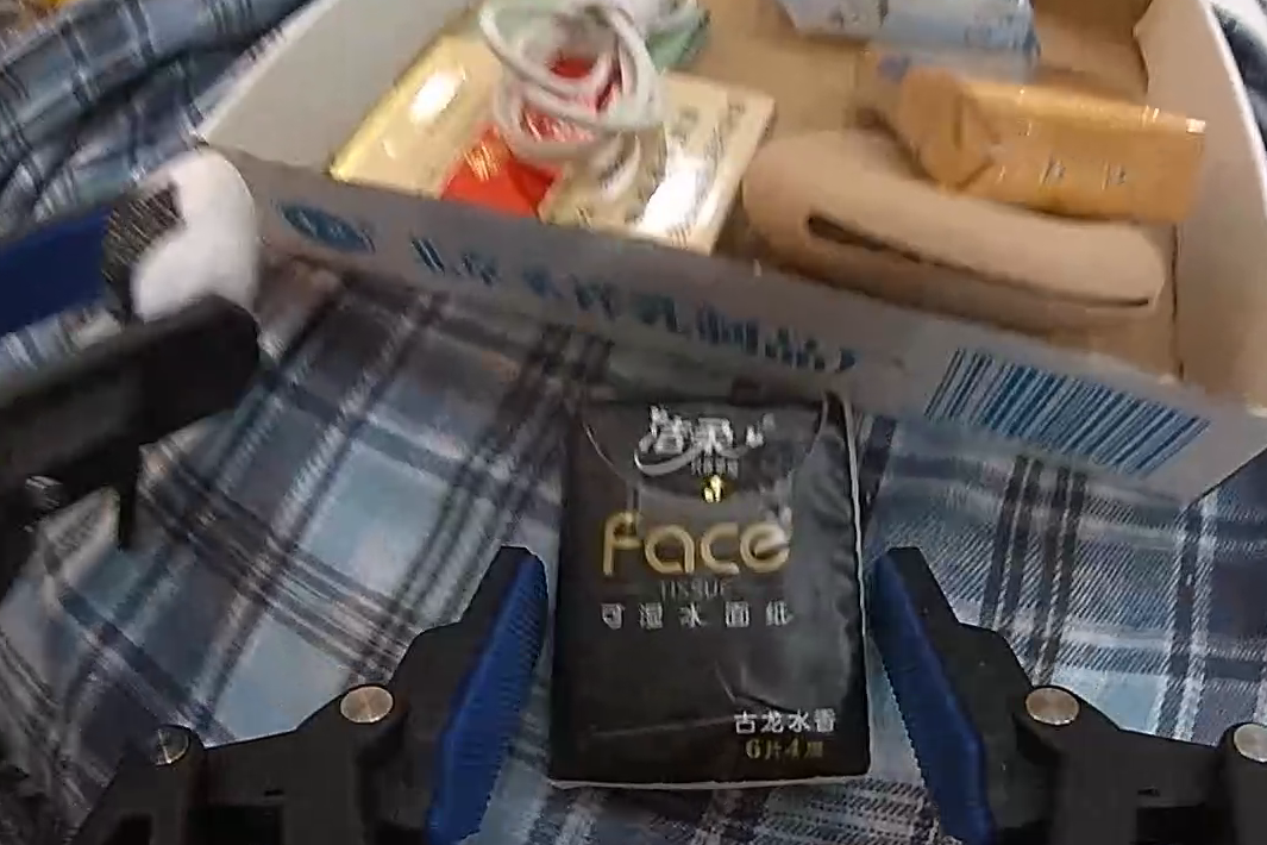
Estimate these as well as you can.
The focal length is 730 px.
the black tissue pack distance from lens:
0.10 metres
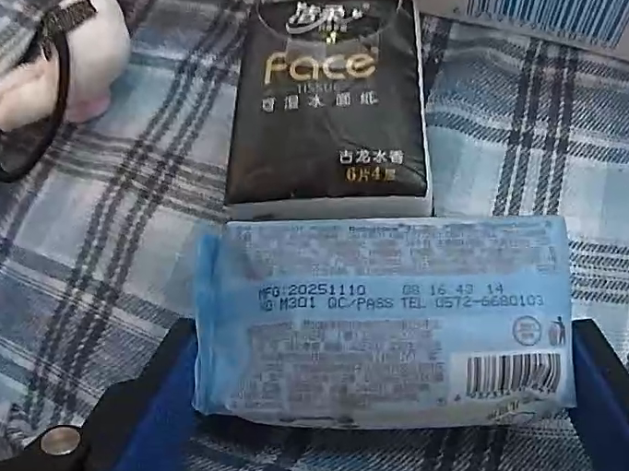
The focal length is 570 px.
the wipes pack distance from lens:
0.10 metres
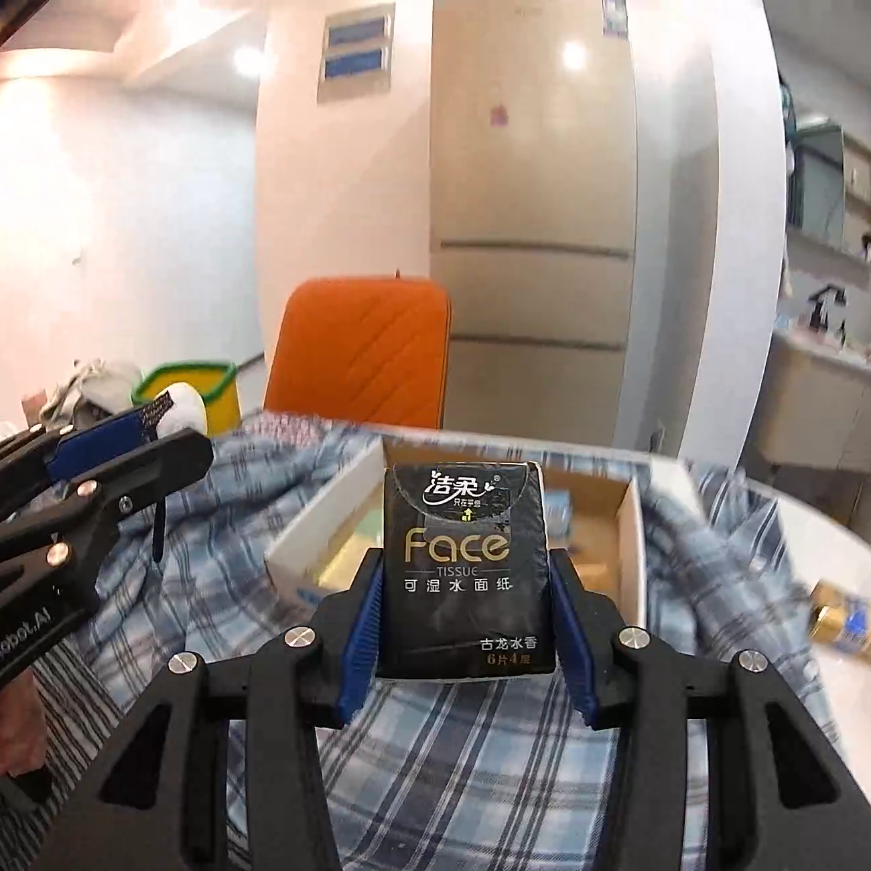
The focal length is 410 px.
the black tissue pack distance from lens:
0.10 metres
